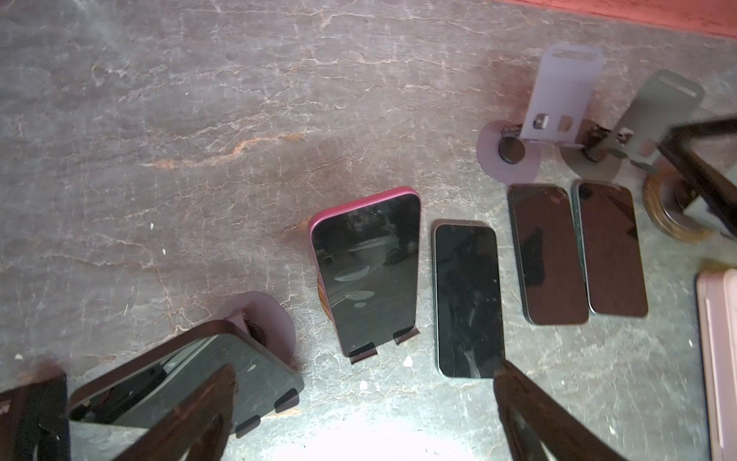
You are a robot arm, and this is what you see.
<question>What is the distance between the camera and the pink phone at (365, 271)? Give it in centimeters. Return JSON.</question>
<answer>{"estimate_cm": 17.5}</answer>
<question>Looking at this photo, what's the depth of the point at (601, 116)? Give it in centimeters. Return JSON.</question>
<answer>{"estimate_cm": 35.5}</answer>
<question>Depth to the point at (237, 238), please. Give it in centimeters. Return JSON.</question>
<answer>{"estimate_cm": 27.1}</answer>
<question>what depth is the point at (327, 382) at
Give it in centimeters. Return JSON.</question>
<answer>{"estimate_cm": 24.8}</answer>
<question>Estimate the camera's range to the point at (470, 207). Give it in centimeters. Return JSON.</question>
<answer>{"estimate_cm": 30.5}</answer>
